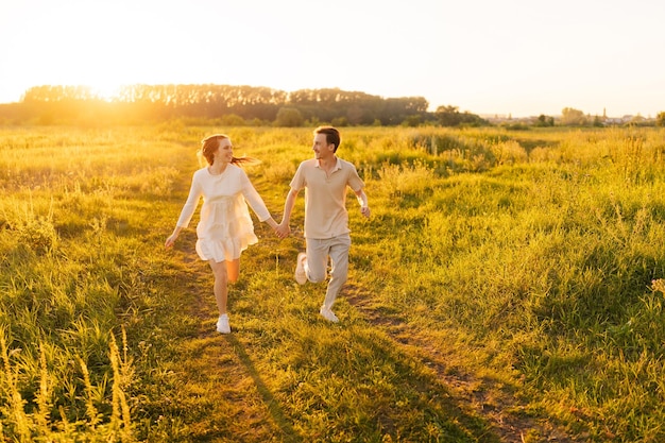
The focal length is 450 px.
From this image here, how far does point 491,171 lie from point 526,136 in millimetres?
16250

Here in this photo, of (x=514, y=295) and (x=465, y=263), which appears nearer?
(x=514, y=295)

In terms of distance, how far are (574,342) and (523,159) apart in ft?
34.7

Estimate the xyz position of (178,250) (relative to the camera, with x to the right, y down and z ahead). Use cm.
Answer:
(-277, 52, 812)

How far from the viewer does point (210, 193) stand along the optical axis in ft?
16.5

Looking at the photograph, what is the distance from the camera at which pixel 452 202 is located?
9.61 m

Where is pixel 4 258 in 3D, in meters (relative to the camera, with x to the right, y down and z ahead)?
(-4.67, 0.53, 6.43)

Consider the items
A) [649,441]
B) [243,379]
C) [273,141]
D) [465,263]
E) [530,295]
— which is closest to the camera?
[649,441]

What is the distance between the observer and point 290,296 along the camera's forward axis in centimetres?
612

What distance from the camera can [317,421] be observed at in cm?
365

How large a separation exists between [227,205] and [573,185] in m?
6.55

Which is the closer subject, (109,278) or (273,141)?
(109,278)

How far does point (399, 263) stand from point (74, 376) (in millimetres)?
4604

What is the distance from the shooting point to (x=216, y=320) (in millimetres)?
5547

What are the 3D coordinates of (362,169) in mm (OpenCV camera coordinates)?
(942, -1619, 14016)

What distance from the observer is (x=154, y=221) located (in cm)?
961

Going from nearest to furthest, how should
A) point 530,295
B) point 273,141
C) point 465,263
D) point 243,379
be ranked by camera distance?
point 243,379 → point 530,295 → point 465,263 → point 273,141

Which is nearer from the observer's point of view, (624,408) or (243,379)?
(624,408)

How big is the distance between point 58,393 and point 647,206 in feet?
26.6

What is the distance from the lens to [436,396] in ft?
13.1

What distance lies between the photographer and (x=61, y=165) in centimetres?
1538

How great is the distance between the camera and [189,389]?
409 cm

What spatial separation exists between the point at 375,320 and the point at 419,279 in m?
1.17
